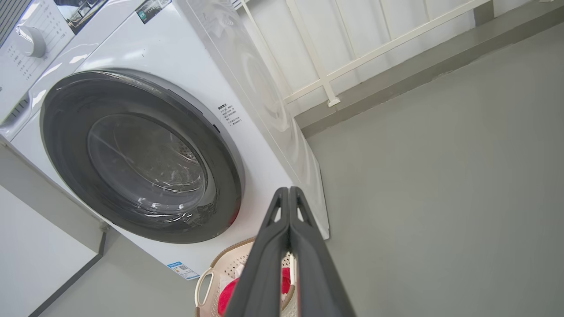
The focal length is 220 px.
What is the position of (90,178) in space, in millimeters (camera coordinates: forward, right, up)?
(560, -500, -7)

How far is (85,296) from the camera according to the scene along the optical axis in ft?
4.171

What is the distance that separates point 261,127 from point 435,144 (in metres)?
0.653

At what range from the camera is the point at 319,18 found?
1214 mm

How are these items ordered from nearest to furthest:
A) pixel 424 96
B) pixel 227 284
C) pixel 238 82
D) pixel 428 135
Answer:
pixel 238 82 → pixel 227 284 → pixel 428 135 → pixel 424 96

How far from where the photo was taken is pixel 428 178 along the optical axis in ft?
2.189

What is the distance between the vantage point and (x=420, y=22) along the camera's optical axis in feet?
3.851

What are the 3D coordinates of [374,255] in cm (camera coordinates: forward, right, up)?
(57.2, 25.2, -21.3)

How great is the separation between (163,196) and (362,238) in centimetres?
60.9

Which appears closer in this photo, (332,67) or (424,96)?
(424,96)

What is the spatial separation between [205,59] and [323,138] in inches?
36.54

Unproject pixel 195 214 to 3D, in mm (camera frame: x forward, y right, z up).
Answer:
(601, -234, -108)

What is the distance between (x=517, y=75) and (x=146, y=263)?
1.940m

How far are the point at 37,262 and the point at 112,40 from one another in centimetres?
196.6

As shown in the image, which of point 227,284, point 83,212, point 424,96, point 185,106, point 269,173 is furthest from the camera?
point 83,212

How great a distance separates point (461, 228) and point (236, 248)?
0.612m

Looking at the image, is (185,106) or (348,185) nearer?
(185,106)

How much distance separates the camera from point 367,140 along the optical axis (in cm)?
99.7

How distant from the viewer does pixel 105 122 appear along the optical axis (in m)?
0.475

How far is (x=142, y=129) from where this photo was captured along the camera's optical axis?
49.9cm

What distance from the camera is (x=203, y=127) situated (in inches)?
16.25

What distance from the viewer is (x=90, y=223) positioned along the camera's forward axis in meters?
1.811

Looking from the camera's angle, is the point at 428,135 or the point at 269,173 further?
the point at 428,135
